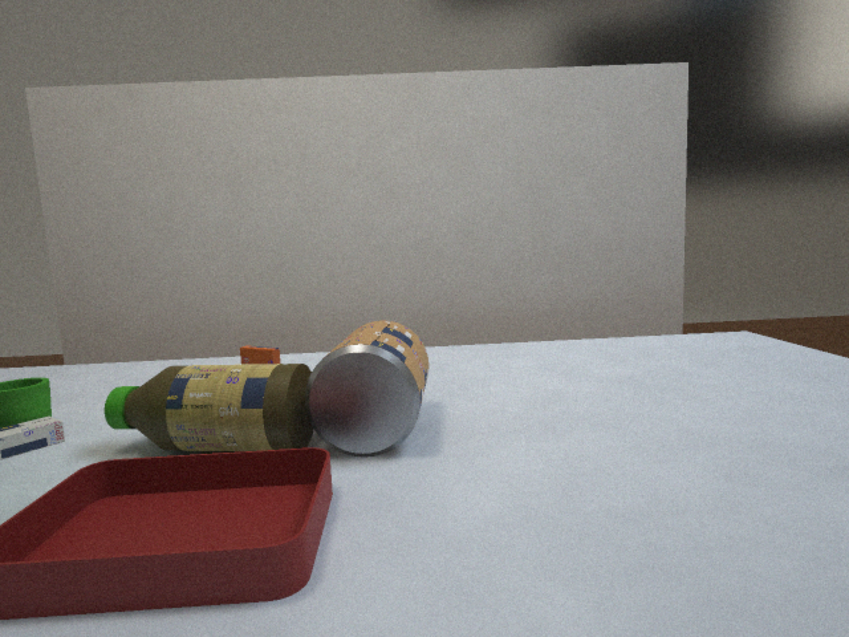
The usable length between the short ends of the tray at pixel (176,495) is 13.2 centimetres.
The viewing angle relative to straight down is 82°.
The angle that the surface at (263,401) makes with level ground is 65°.
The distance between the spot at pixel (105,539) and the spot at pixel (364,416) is 14.8 centimetres.
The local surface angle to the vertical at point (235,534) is 90°.
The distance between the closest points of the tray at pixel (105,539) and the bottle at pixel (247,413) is 3.0 centimetres.
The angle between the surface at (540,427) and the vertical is 90°.
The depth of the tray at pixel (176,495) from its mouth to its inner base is 2.1 centimetres.
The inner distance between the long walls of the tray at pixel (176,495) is 9.9 centimetres.
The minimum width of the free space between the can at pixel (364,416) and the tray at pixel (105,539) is 3.6 centimetres.
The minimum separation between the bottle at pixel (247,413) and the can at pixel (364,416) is 0.5 centimetres.
